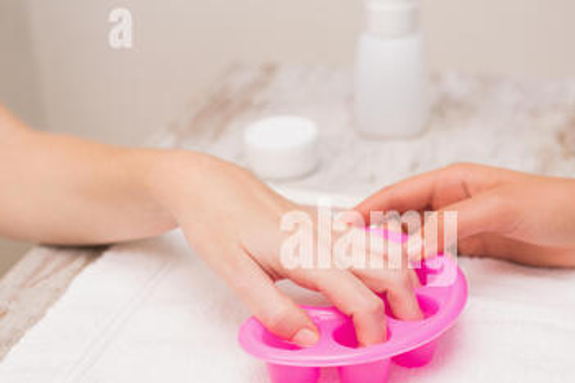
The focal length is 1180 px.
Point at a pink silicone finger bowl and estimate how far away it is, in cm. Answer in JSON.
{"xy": [346, 346], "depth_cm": 66.4}
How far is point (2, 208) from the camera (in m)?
0.771
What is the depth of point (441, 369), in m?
0.676
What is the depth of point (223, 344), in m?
0.698
